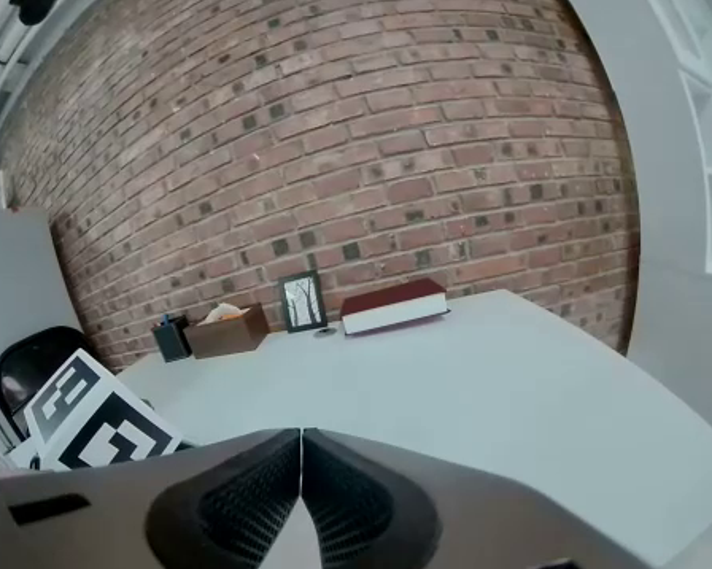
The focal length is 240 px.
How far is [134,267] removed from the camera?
2.086 feet

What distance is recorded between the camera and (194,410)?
0.336 meters

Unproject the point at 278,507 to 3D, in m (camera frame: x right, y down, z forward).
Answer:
(-0.028, 0.093, 0.073)

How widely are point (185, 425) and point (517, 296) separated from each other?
0.761 meters

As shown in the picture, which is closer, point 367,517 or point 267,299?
point 367,517

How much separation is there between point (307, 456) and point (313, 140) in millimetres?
676

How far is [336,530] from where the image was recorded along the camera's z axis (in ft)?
0.216

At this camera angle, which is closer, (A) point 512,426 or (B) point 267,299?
(A) point 512,426

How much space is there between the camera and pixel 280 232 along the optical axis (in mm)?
633

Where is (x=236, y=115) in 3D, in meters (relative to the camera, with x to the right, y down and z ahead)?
(-0.308, -0.487, 0.561)

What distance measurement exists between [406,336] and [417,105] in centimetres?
57.4

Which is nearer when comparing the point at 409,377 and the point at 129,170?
the point at 409,377

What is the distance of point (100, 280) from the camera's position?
64.0cm

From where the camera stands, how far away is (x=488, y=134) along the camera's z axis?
0.589m

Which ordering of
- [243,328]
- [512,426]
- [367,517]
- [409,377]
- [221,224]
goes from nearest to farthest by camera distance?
[367,517], [512,426], [409,377], [243,328], [221,224]

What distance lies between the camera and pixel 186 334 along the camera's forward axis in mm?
552

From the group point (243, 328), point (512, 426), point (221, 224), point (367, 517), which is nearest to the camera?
point (367, 517)

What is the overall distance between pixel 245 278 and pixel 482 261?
663mm

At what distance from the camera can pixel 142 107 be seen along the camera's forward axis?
52.8cm

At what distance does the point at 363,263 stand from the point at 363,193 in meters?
0.180

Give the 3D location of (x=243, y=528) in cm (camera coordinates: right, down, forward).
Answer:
(-3.3, 8.1, 5.2)

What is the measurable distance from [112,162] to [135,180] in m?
0.163

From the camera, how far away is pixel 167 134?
0.557 metres
